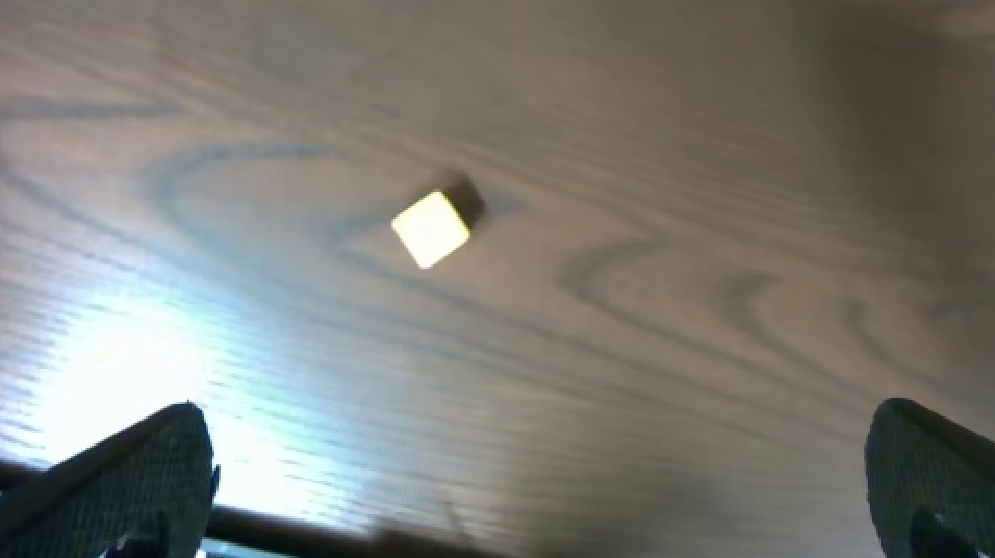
Depth-wise, along the approach, the block at pixel <431, 227> lies in front of the fingers by 243 mm.
In this image, the block at pixel <431, 227> sits on the gripper's left.
